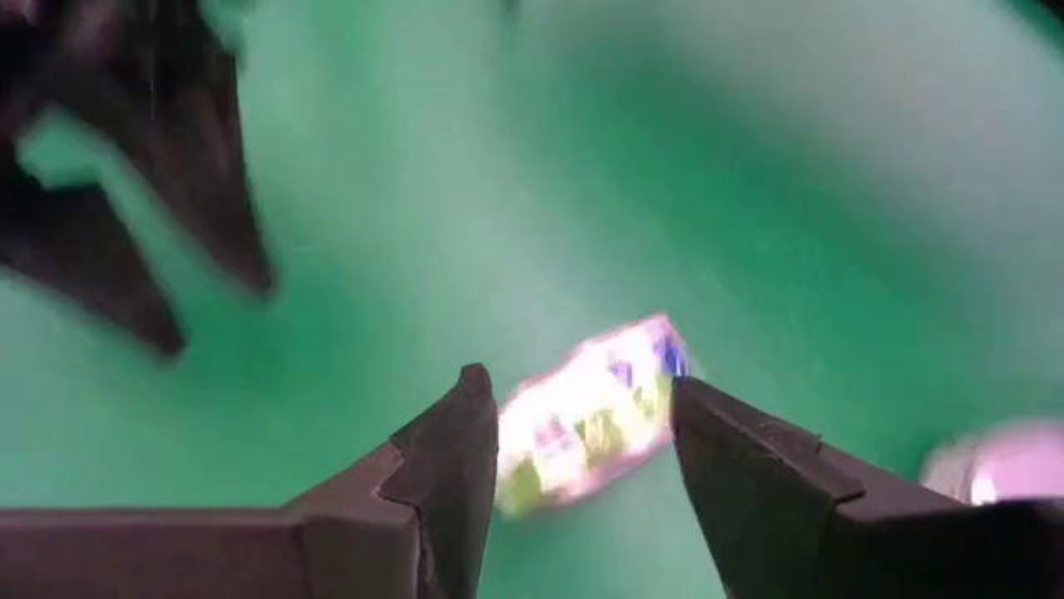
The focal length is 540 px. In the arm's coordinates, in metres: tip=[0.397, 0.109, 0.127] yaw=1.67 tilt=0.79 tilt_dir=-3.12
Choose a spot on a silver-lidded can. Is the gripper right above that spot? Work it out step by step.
Silver-lidded can: pixel (999, 466)
Where the gripper would land: (563, 438)
Offset right in the image ≈ 0.176 m
Offset up in the image ≈ 0.001 m
Image right, in the arm's axes = (cos(yaw), sin(yaw)) = (cos(1.67), sin(1.67)) = (-0.099, 0.995)
Image up, in the arm's axes = (-sin(yaw), cos(yaw)) = (-0.995, -0.099)
Move = offset right × image right + offset up × image up = 0.176 × (-0.099, 0.995) + 0.001 × (-0.995, -0.099) = (-0.018, 0.175) m
New position = tip + move = (0.397, 0.109) + (-0.018, 0.175) = (0.379, 0.284) m
Distance to move = √((-0.018)² + 0.175²) = 0.176 m
Lined up (within 0.02 m)? 0.176 ≥ 0.02, so no
